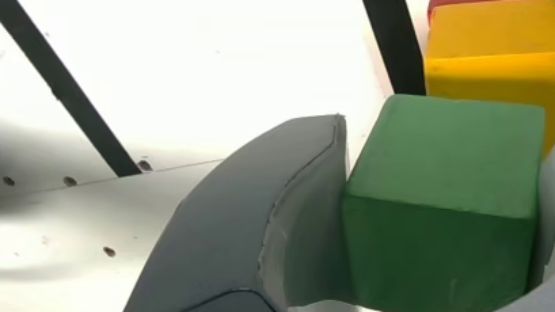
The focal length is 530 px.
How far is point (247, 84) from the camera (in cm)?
26.9
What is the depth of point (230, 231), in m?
0.09
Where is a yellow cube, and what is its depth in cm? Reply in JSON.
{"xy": [502, 50], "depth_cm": 14.9}
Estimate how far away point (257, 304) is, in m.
0.07
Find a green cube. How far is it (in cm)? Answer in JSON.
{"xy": [438, 204], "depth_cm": 10.2}
